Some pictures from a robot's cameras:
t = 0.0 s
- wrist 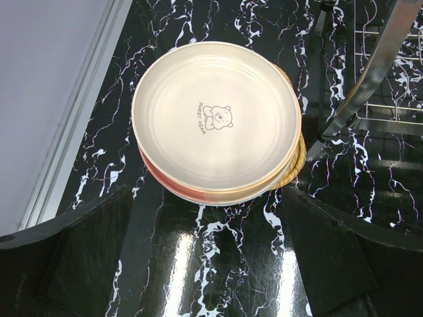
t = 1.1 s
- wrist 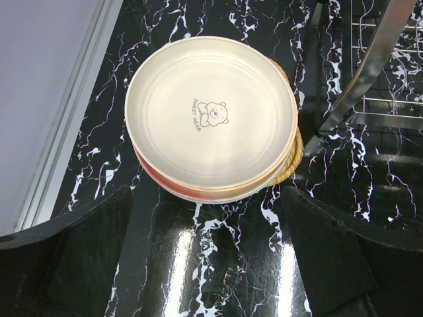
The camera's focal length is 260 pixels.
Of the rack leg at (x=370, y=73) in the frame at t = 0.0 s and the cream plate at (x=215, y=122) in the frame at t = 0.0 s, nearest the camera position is the rack leg.
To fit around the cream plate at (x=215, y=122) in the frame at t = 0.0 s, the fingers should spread 7.8 inches.
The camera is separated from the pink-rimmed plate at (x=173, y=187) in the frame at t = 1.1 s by 11.6 inches.
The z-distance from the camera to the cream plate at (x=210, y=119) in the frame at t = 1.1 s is 12.4 inches.
